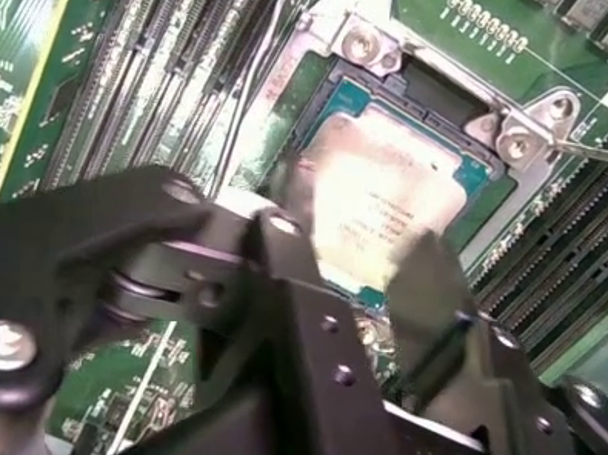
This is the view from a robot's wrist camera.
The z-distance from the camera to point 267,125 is 15.8 cm.
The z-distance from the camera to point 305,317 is 8.7 cm.
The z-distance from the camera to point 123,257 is 9.9 cm.
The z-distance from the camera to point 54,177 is 16.6 cm.
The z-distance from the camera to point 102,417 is 21.6 cm.
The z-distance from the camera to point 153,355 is 20.0 cm.
